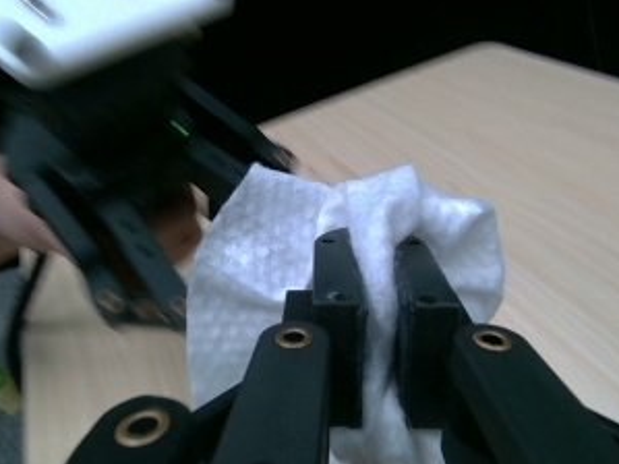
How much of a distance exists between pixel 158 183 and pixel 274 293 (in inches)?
3.39

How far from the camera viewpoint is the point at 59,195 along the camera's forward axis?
150 mm

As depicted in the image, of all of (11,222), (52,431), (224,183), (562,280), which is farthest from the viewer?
(562,280)

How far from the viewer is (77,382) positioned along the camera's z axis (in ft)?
0.931

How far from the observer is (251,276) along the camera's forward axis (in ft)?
0.348

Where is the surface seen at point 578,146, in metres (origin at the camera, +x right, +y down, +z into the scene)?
(0.237, -0.076, 0.389)

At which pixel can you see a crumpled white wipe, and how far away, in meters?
(259, 264), 0.107 meters

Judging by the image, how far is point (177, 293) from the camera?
145mm

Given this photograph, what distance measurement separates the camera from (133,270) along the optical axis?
151 mm

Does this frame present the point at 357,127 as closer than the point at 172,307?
No

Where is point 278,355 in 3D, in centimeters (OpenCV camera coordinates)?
(-0.4, 1.8, 6.5)

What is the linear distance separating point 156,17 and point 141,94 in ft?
0.104

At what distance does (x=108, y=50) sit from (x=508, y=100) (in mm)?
451

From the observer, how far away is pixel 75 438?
255mm

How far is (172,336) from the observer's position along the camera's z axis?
0.985 feet

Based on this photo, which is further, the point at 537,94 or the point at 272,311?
the point at 537,94

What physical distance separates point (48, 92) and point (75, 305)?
0.851 feet

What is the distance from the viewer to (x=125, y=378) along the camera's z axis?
0.921ft
